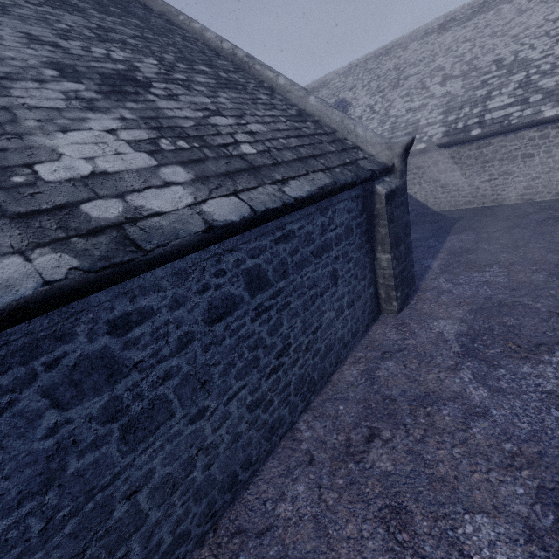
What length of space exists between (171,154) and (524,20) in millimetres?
17688

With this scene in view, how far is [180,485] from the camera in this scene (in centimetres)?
259

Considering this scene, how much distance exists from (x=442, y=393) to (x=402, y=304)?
2353 mm

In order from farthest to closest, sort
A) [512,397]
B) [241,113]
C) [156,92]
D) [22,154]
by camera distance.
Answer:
[241,113] → [156,92] → [512,397] → [22,154]

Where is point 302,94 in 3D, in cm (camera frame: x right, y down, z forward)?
(49, -389, 589)

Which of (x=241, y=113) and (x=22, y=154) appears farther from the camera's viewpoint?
(x=241, y=113)

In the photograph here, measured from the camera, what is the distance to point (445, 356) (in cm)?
436

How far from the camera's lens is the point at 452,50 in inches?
543

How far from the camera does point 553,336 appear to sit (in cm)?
420

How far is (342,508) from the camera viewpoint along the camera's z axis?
2.78 meters

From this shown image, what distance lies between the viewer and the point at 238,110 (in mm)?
4582

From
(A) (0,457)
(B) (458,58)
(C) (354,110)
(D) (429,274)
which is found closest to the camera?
(A) (0,457)

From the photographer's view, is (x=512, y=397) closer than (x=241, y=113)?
Yes

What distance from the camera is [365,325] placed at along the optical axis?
17.7ft

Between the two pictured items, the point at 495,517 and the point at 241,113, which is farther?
the point at 241,113

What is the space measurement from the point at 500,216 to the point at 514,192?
6.74ft

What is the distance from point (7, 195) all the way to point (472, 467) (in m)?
4.73

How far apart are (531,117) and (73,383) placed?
1477cm

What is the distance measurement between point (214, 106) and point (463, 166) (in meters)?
11.8

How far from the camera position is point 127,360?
220 cm

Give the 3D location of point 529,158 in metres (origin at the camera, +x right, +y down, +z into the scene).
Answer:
(9.42, -4.55, 10.52)

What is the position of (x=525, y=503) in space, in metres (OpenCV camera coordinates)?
(2.18, 1.98, 2.47)

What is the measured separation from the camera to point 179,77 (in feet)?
15.1
